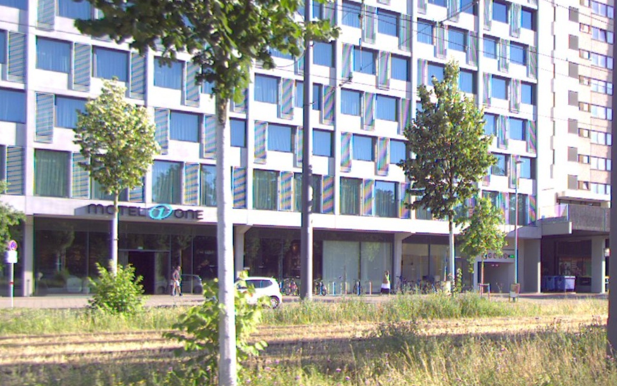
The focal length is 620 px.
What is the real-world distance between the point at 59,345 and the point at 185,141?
28.4 metres

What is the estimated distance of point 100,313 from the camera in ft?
48.6

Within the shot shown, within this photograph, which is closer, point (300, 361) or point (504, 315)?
point (300, 361)

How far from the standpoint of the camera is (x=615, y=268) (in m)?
7.19

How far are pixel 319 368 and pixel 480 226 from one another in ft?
101

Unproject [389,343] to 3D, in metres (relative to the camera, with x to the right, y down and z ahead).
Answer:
(1.04, 1.87, 7.86)

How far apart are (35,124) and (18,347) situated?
27.4m

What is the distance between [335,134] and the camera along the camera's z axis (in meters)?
41.3

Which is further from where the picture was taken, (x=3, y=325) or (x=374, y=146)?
(x=374, y=146)

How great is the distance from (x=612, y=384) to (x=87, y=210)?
108 feet

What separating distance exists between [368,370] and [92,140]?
36.1 feet

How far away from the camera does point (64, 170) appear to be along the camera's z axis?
117ft

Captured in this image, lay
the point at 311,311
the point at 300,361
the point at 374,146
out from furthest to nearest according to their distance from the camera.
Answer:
the point at 374,146, the point at 311,311, the point at 300,361

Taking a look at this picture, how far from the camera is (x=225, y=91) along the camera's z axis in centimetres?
562

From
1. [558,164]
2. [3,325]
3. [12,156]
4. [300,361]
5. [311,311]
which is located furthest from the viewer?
[558,164]

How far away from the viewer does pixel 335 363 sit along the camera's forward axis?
732cm

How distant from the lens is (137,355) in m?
8.03

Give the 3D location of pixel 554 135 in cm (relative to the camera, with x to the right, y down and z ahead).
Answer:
(2480, -561, 6090)

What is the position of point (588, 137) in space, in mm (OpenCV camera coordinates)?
(30676, -5960, 65886)

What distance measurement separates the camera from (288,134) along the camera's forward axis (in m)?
40.5

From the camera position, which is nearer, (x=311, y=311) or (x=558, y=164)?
(x=311, y=311)

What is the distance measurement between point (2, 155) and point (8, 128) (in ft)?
4.53

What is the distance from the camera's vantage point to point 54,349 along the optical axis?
951 cm
